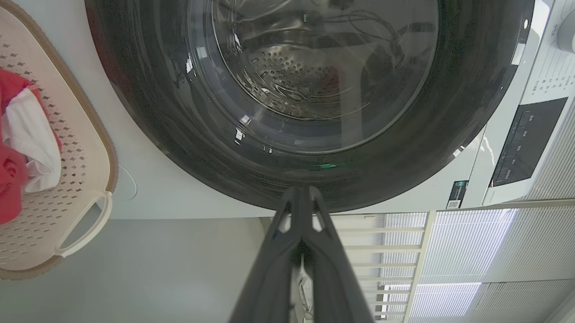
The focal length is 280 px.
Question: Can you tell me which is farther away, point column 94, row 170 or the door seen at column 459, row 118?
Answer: Point column 94, row 170.

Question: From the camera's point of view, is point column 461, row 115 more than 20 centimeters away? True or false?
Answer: True.

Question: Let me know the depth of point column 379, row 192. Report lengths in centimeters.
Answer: 41.2 centimeters.

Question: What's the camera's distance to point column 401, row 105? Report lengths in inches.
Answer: 15.1 inches.

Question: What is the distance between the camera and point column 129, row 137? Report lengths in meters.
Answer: 0.464 meters.

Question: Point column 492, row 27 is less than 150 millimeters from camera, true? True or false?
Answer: False.

